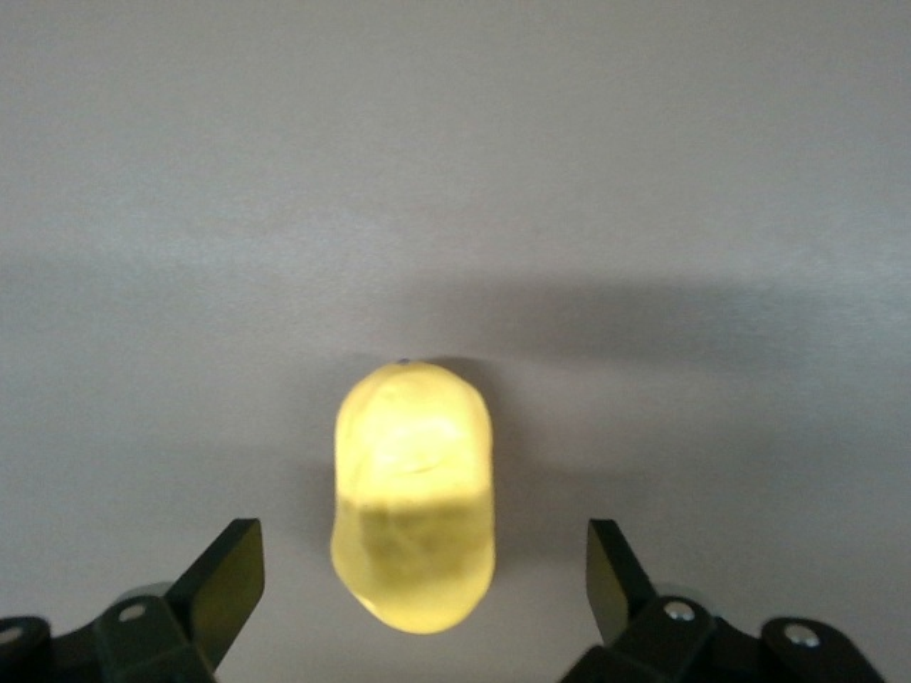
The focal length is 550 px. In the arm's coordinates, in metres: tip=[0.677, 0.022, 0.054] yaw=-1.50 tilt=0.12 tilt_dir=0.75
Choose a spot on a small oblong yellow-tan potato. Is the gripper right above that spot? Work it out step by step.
Small oblong yellow-tan potato: at (414, 493)
Where the gripper would land: (425, 556)
Error right in the image ≈ 0.001 m
Error up in the image ≈ 0.024 m
Image right, in the arm's axes = (cos(yaw), sin(yaw)) = (cos(-1.50), sin(-1.50)) = (0.071, -0.997)
Image up, in the arm's axes = (-sin(yaw), cos(yaw)) = (0.997, 0.071)
Move = error right × image right + error up × image up = 0.001 × (0.071, -0.997) + 0.024 × (0.997, 0.071) = (0.024, 0.001) m
New position = tip + move = (0.677, 0.022) + (0.024, 0.001) = (0.701, 0.023) m
Distance to move = √(0.024² + 0.001²) = 0.024 m
Lined up (within 0.02 m)? 0.024 ≥ 0.02, so no
